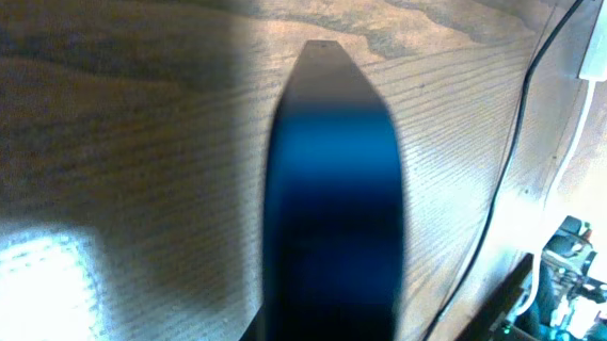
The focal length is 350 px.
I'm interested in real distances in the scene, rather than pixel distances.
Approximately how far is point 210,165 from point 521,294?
575 mm

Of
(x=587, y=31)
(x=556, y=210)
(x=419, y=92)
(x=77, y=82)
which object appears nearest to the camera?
(x=77, y=82)

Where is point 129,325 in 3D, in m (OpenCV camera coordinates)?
(-0.056, 0.050, 0.113)

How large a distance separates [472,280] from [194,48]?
0.394m

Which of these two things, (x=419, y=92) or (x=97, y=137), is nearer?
(x=97, y=137)

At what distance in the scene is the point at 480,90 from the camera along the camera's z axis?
0.233 m

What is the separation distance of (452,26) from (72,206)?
0.622 feet

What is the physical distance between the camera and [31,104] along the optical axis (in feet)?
0.260

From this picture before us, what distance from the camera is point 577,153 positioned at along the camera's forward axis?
58.8 centimetres

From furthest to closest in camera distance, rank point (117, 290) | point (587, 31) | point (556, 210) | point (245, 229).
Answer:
point (556, 210)
point (587, 31)
point (245, 229)
point (117, 290)

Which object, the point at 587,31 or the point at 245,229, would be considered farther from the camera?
the point at 587,31

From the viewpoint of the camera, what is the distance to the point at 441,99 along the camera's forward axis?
0.659 ft

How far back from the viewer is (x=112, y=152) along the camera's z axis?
0.306 feet

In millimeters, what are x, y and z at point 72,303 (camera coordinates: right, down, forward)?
(-65, 37, 99)

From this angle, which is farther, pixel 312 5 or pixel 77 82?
pixel 312 5

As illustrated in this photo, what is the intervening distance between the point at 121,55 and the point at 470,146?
0.781ft

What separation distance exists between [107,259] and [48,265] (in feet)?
0.045

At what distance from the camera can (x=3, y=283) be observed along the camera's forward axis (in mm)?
87

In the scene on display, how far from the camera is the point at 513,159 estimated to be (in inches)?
13.13

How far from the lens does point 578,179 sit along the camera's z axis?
0.698 m

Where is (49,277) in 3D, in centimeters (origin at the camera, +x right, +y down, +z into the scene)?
(-6.7, 2.8, 9.3)

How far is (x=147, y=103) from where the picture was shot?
0.095m

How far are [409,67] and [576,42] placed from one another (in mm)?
315
